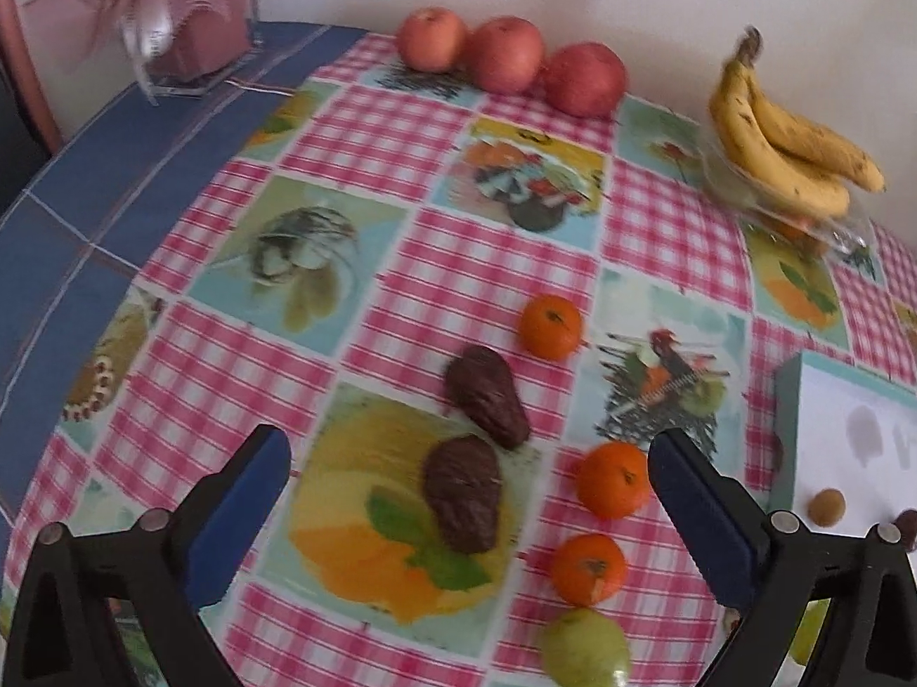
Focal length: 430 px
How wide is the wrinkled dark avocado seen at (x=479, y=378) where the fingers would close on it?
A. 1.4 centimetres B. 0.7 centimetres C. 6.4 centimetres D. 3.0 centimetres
D
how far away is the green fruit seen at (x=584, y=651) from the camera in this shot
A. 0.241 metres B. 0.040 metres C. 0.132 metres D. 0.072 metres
C
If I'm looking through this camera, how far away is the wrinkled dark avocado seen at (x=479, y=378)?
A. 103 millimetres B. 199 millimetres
B
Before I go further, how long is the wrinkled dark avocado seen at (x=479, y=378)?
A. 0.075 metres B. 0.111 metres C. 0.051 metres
C
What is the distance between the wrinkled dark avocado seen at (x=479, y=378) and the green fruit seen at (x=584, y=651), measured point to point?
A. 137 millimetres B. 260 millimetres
A
